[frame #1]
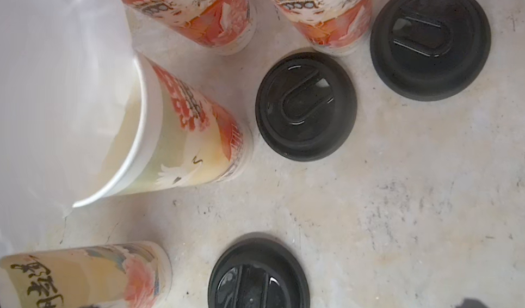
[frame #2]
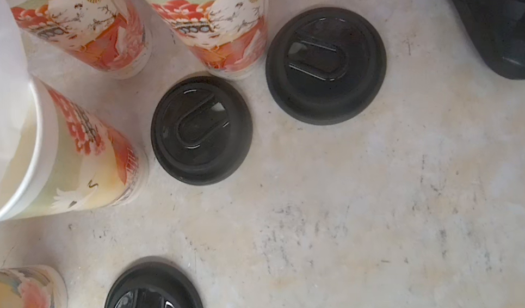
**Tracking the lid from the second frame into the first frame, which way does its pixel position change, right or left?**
right

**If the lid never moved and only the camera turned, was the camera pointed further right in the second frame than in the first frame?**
yes

